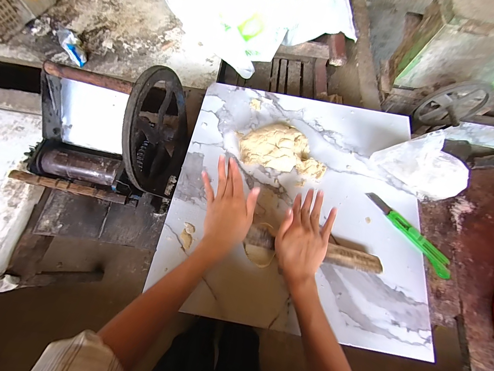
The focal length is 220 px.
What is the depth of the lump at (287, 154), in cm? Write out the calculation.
Edges: (238, 146), (325, 166)
Physical size parallel to the image plane ≈ 18.6 cm
Apparent size = √((325 - 238)² + (166 - 146)²) = 89 px
Depth = focal length · physical size / apparent size = 220 · 18.6 / 89 = 46.0 cm
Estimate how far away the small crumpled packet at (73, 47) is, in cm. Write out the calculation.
Edges: (59, 28), (86, 63)
Physical size parallel to the image plane ≈ 15.6 cm
Apparent size = √((86 - 59)² + (63 - 28)²) = 44 px
Depth = focal length · physical size / apparent size = 220 · 15.6 / 44 = 78.0 cm
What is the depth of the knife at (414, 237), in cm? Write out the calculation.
Edges: (372, 192), (449, 279)
Physical size parallel to the image plane ≈ 22.6 cm
Apparent size = √((449 - 372)² + (279 - 192)²) = 116 px
Depth = focal length · physical size / apparent size = 220 · 22.6 / 116 = 42.9 cm
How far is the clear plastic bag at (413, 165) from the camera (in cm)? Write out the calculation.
Edges: (369, 158), (467, 184)
Physical size parallel to the image plane ≈ 19.4 cm
Apparent size = √((467 - 369)² + (184 - 158)²) = 101 px
Depth = focal length · physical size / apparent size = 220 · 19.4 / 101 = 42.3 cm
